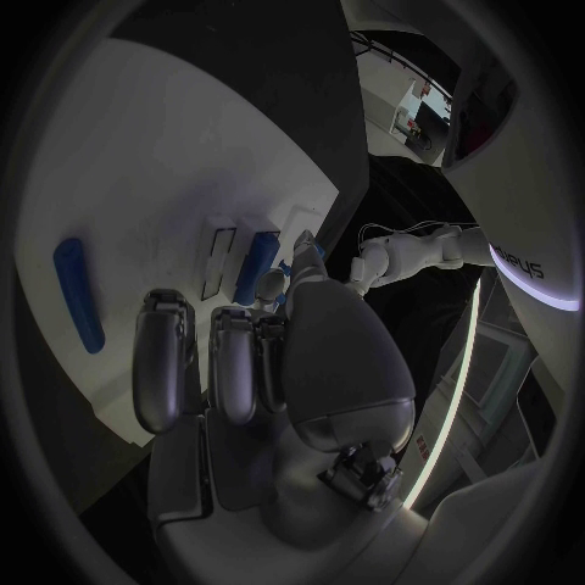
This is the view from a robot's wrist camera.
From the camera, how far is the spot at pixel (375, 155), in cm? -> 109.2 cm from the camera.
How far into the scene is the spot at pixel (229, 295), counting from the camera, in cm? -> 15.2 cm from the camera.
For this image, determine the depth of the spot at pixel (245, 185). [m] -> 0.110 m, roughly.
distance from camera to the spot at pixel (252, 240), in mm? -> It's 128 mm away.
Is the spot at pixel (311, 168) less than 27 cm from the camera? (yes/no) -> yes
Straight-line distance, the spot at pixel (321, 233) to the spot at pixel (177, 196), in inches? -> Just about 13.7 in.
